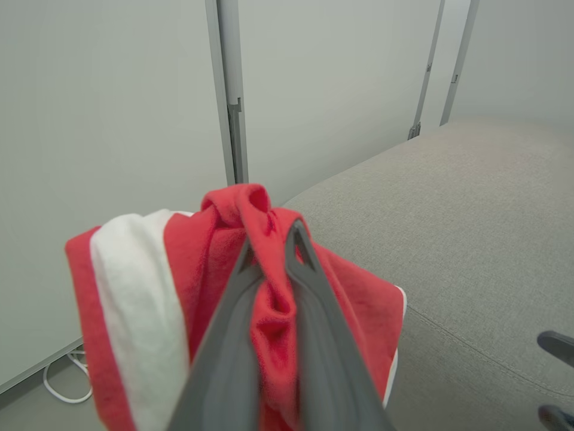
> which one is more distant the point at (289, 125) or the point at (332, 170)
the point at (332, 170)
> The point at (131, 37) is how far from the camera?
48.6 centimeters
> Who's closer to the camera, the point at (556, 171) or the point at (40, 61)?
the point at (40, 61)
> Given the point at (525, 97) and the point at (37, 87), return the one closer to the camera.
the point at (37, 87)
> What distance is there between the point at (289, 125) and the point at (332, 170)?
32.3 centimeters
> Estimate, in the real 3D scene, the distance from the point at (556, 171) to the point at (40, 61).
99.6 centimeters
